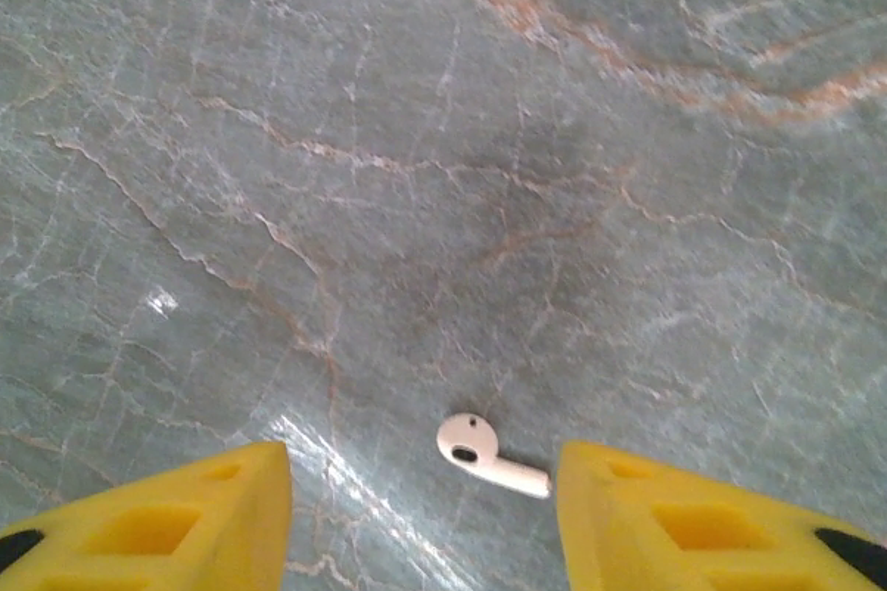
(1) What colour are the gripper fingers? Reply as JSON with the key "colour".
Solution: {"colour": "yellow"}
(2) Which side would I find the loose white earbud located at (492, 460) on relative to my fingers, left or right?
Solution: Right.
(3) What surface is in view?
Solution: A veined, marble-like stone surface
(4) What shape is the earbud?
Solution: It has a rounded head with a straight stem.
